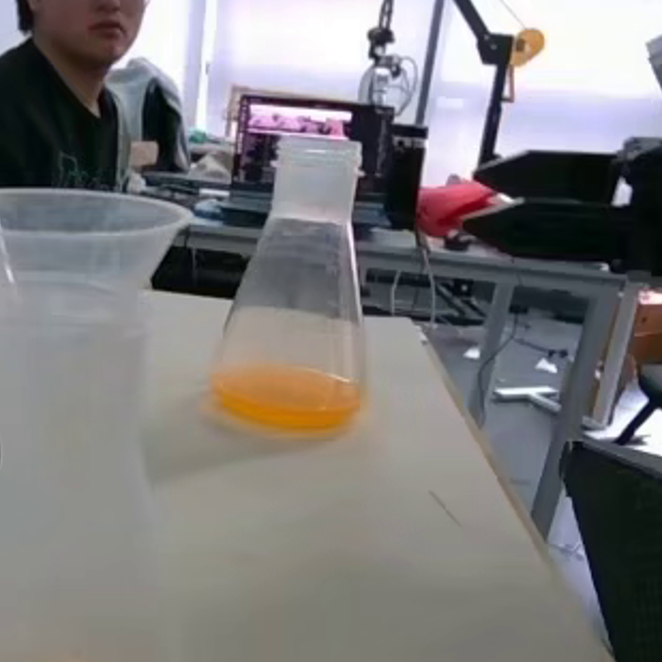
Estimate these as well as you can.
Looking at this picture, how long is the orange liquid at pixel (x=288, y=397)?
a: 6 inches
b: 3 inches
b
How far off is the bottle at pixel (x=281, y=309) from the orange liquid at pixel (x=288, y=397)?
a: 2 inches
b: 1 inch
a
